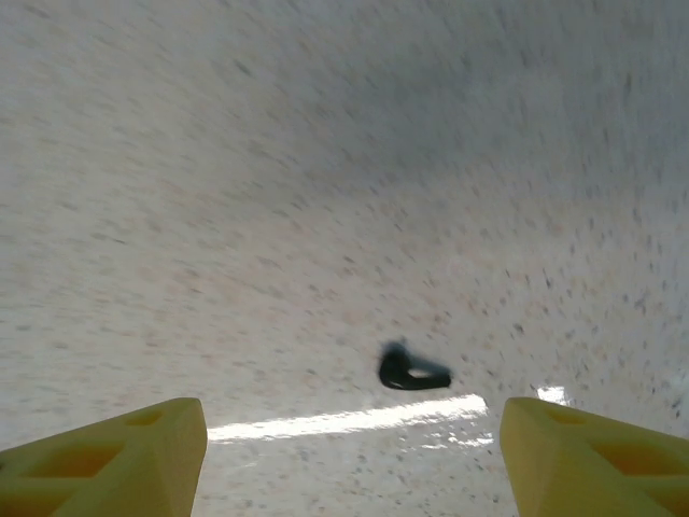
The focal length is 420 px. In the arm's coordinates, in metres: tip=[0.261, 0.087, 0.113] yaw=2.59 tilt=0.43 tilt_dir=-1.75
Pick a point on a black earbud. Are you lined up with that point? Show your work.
Black earbud: at (396, 372)
Where the gripper would land: (387, 324)
Offset right in the image ≈ 0.005 m
Offset up in the image ≈ -0.021 m
Image right, in the arm's axes = (cos(yaw), sin(yaw)) = (cos(2.59), sin(2.59)) = (-0.852, 0.524)
Image up, in the arm's axes = (-sin(yaw), cos(yaw)) = (-0.524, -0.852)
Move = offset right · image right + offset up · image up = 0.005 · (-0.852, 0.524) + (-0.021) · (-0.524, -0.852) = (0.007, 0.021) m
New position = tip + move = (0.261, 0.087) + (0.007, 0.021) = (0.268, 0.108) m
Distance to move = √(0.007² + 0.021²) = 0.022 m
Lined up (within 0.02 m)? 0.022 ≥ 0.02, so no
